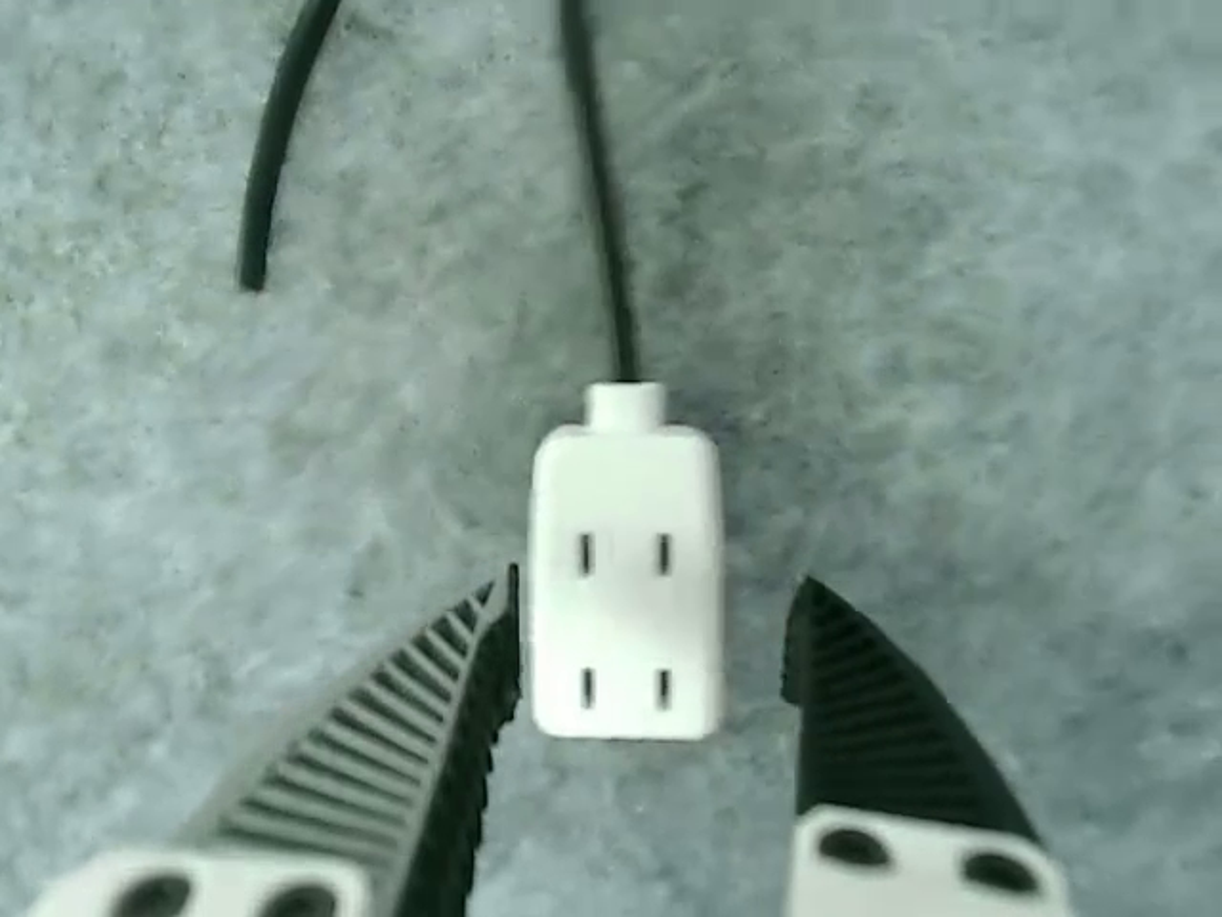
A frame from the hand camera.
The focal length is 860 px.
Prompt: How wide must the gripper open to fit around the white outlet block @ (627,583), in cm? Answer in a sentence.
Response: The true width of the white outlet block @ (627,583) is 2.8 cm.

Prompt: what is distance of the white outlet block @ (627,583) to the camera
Measure in cm. Answer in a sentence.
Response: The camera is separated from the white outlet block @ (627,583) by 12.3 cm.

Prompt: The white outlet block @ (627,583), length end to end, in cm? Answer in a sentence.
Response: The overall length of the white outlet block @ (627,583) works out to 5.1 cm.

